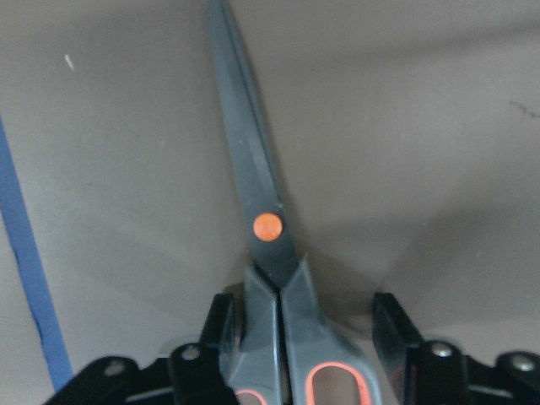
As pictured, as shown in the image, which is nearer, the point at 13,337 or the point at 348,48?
the point at 348,48

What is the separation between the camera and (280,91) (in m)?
0.143

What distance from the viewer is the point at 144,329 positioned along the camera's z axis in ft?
0.531

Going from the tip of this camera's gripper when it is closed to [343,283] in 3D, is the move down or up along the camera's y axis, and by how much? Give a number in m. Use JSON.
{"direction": "up", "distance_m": 0.025}

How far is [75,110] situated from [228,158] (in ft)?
0.198

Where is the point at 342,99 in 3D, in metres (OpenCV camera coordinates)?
(0.025, -0.038, 0.143)

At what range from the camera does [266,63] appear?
0.142 m

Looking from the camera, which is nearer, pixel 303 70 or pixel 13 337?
pixel 303 70

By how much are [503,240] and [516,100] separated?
53mm

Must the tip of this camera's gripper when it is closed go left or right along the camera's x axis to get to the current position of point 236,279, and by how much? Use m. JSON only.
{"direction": "left", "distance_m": 0.027}

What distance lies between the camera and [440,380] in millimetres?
93

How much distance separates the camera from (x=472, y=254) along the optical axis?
15.3 cm

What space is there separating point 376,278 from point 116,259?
105mm

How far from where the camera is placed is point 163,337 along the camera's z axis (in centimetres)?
16.3

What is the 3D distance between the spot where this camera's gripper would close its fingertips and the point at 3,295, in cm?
12.5

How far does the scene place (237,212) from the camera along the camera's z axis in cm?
15.2

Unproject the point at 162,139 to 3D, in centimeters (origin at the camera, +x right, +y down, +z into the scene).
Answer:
(-4.2, -2.3, 14.8)

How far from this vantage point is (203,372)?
0.102 m

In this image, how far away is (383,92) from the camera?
14.3cm

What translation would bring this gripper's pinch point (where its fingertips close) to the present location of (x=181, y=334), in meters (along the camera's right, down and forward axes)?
(-0.050, -0.003, 0.002)

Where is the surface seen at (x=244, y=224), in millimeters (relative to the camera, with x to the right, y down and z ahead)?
(-12, 9, 153)

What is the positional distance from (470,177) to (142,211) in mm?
127

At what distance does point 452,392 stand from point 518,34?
4.87 inches

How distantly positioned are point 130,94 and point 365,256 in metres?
0.110
